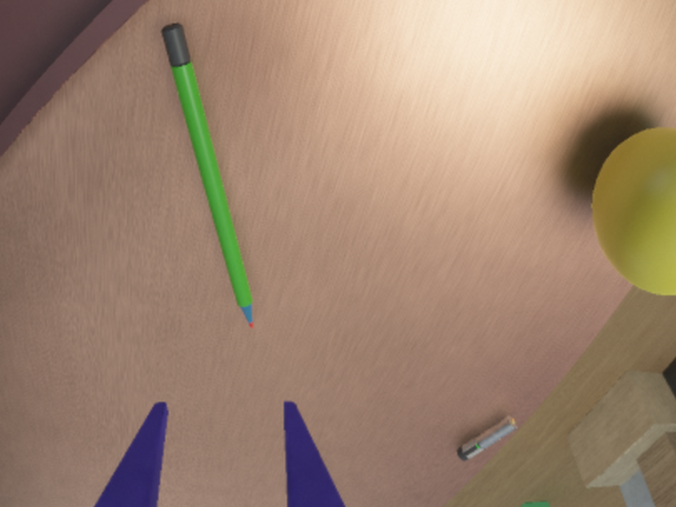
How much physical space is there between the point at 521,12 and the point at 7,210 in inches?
8.61

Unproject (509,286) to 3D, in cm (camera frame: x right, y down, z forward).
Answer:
(8.4, 1.5, 24.4)

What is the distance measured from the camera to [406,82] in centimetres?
17.9

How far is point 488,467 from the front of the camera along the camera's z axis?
168.3 cm

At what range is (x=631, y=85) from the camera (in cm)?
18.5

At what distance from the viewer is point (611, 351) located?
1354 millimetres

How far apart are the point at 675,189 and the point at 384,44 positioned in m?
0.113

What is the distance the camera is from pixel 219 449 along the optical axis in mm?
308

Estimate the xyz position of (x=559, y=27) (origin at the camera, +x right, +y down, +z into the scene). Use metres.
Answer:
(0.084, -0.083, 0.169)

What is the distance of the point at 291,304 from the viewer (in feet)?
0.777

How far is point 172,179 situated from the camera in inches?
7.53

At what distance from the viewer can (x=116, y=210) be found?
0.196 m

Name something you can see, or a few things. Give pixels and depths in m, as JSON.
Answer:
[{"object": "battery", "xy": [486, 437], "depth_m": 0.315}, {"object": "ball", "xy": [668, 210], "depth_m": 0.157}, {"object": "pen", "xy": [207, 162], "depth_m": 0.181}]
